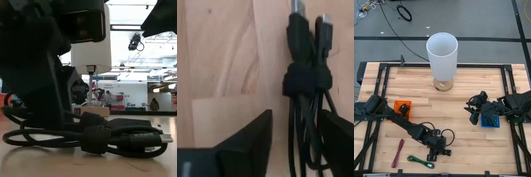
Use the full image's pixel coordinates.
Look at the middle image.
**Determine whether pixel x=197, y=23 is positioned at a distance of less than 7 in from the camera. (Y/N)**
Y

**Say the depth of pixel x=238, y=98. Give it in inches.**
~4.4 in

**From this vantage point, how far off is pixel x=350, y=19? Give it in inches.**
~5.2 in

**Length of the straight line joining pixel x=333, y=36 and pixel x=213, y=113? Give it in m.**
~0.111 m

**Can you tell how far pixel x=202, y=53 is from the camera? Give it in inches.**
~4.4 in

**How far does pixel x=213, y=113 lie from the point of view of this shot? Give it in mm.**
~109 mm

